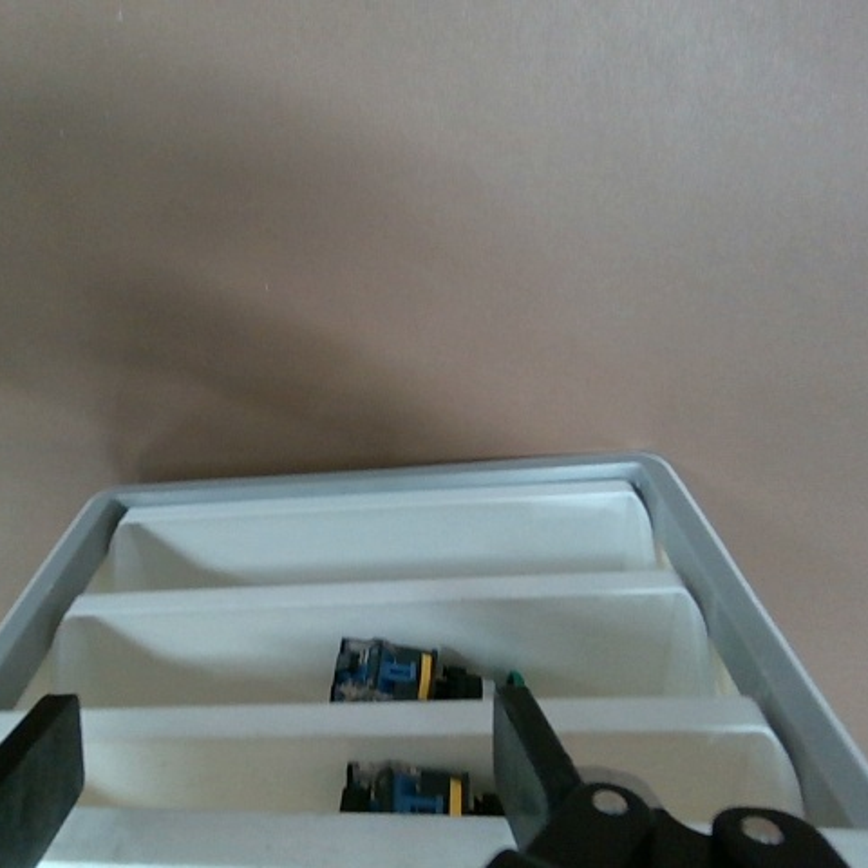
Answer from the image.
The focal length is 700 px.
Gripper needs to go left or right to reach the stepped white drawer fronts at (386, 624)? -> My answer: right.
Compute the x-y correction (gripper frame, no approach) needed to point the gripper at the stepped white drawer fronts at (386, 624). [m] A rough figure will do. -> Move the gripper 0.03 m to the right and 0.02 m down.
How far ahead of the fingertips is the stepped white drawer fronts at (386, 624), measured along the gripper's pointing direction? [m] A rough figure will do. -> Still 0.12 m.
